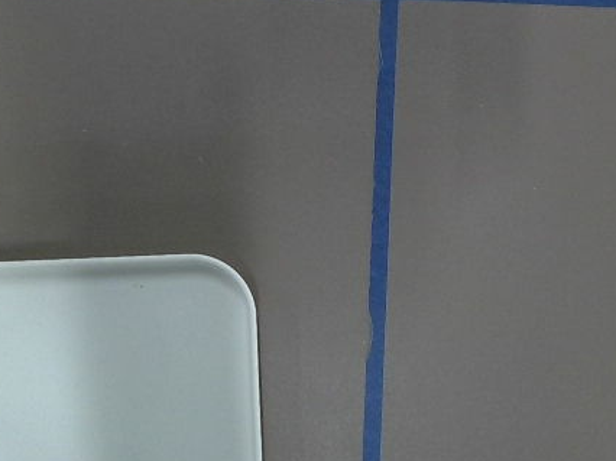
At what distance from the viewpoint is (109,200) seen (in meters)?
0.384

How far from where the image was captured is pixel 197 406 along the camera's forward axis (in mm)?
388

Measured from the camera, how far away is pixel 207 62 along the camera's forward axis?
37.7cm

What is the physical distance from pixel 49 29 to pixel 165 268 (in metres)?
0.148

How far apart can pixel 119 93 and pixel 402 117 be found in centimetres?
16.0

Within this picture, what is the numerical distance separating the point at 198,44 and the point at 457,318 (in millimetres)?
215

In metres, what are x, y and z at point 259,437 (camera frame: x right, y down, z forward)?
(-0.027, 0.118, 0.387)

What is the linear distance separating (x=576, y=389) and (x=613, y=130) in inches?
5.98

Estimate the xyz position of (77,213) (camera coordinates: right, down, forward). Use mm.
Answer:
(-130, -10, 385)

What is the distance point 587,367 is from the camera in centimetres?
38.2

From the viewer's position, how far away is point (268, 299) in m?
0.384

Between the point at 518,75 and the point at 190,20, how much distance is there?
18.8 centimetres

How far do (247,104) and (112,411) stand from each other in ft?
0.625

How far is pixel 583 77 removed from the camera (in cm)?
37.0

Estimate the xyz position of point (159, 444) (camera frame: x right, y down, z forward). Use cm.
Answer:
(-8.4, 12.2, 39.0)

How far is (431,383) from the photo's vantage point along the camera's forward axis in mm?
385

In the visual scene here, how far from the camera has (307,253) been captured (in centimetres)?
38.2

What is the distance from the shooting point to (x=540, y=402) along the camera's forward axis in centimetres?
38.4
